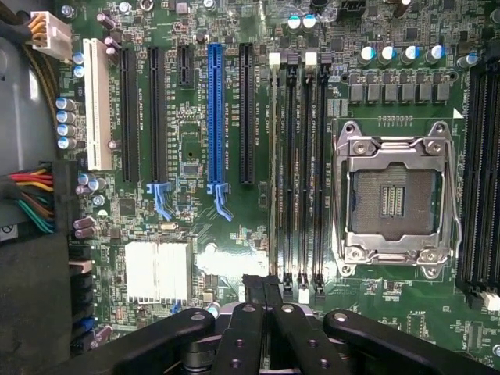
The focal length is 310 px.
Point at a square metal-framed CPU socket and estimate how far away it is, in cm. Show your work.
Pixel: (396, 216)
Endpoints: (396, 137), (396, 264)
Size in the image = 264 − 137 = 127 px
Actual size ≈ 8.3 cm
Depth = focal length × actual size / size in the image = 310 × 8.3 / 127 = 20.3 cm
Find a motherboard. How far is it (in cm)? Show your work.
Pixel: (292, 140)
Endpoints: (78, 184), (483, 184)
Size in the image = 483 − 78 = 405 px
Actual size ≈ 27.2 cm
Depth = focal length × actual size / size in the image = 310 × 27.2 / 405 = 20.8 cm
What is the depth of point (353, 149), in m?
0.197
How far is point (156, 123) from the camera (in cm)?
20.9
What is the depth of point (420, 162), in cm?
19.1
